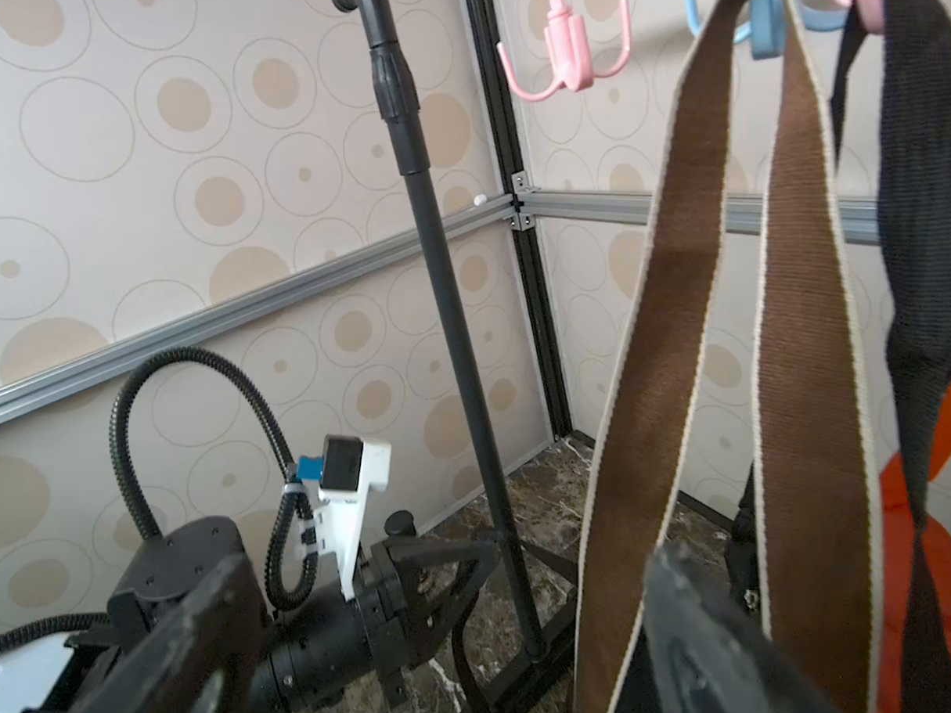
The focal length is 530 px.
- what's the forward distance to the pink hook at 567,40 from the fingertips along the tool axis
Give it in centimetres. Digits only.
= 22.1
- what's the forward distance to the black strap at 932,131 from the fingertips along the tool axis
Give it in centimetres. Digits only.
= 9.8
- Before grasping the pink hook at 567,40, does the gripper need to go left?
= no
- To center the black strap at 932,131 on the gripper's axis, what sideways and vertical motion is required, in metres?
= right by 0.143, up by 0.055
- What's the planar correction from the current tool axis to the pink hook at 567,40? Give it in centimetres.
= right by 5.5, up by 7.1
